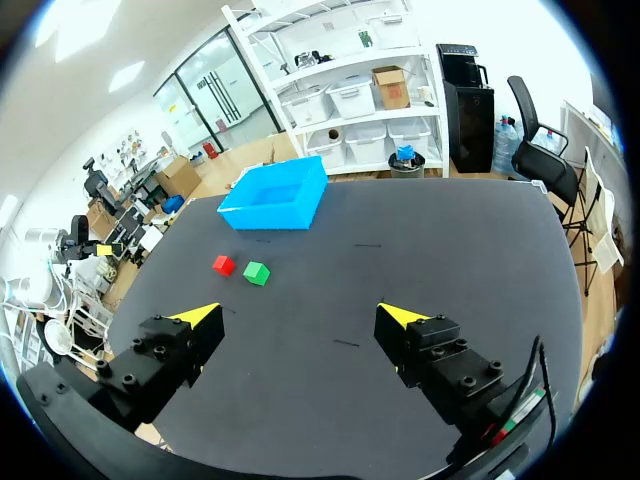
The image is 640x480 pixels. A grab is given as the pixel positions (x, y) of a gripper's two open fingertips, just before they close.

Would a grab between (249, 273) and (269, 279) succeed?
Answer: Yes

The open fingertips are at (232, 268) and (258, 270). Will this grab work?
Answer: No

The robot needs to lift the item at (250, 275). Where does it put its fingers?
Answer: [[251, 293], [267, 260]]

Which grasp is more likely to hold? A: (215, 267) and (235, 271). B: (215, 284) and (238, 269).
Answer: A

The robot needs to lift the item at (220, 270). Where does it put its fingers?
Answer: [[215, 279], [236, 256]]

